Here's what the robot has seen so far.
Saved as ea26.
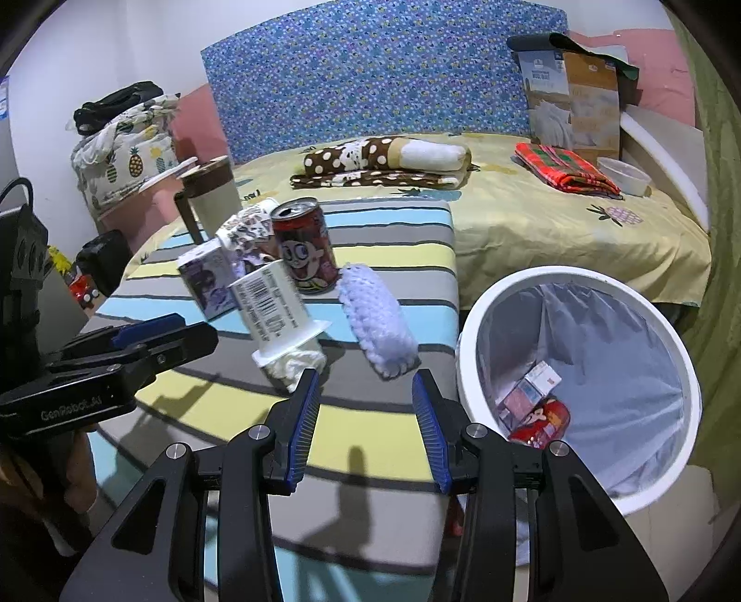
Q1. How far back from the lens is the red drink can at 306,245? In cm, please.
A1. 25.0

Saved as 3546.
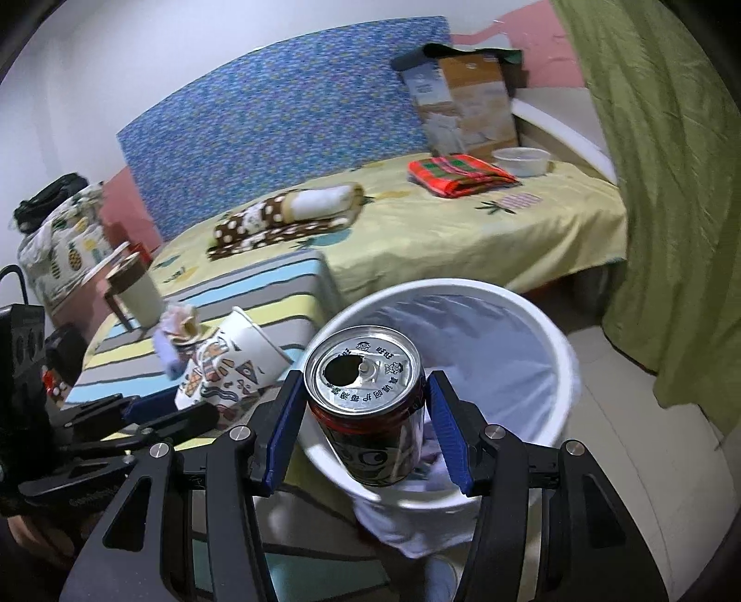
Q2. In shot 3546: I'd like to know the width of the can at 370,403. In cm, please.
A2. 4.5

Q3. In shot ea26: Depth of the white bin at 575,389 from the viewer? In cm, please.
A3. 26.4

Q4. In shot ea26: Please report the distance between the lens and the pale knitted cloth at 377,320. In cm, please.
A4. 19.6

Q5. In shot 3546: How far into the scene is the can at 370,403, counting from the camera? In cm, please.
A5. 10.3

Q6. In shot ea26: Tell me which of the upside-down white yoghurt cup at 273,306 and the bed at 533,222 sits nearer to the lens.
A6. upside-down white yoghurt cup

